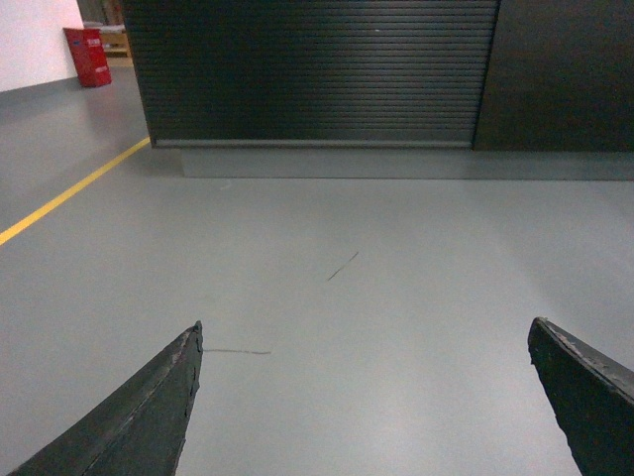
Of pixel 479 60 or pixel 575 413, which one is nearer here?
pixel 575 413

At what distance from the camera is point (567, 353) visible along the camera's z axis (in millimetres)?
83

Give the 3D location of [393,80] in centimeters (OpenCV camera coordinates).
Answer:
(26.5, -63.6, 152.3)

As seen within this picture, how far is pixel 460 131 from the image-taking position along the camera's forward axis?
5.308 ft

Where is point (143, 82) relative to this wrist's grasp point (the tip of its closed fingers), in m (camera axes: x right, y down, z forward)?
(-0.721, -0.671, 1.466)

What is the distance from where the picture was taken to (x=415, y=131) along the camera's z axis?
1610 mm

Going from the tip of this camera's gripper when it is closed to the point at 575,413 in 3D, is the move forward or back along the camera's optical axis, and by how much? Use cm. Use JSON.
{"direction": "back", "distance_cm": 2.1}

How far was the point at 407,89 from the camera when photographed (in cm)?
153.7

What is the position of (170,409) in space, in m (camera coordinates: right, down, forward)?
(-0.031, 0.033, 0.081)

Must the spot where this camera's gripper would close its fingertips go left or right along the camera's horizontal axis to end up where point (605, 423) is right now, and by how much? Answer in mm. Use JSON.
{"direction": "right", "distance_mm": 42}

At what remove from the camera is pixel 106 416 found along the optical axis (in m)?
0.070

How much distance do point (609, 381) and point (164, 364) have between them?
3.43 inches

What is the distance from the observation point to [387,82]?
5.007 feet

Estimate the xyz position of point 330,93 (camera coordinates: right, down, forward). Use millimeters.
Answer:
(24, -595, 1547)

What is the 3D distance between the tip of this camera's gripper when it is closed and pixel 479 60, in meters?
1.673

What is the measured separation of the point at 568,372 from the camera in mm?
82

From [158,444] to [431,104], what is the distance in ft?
5.464

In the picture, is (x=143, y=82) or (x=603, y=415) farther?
(x=143, y=82)

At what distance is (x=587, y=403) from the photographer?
7.7cm

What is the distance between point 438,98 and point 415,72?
13.5 centimetres

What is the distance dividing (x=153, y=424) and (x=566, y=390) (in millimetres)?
83

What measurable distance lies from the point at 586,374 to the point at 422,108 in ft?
5.339

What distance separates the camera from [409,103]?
1.557 metres

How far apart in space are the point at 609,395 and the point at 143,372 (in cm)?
8.9
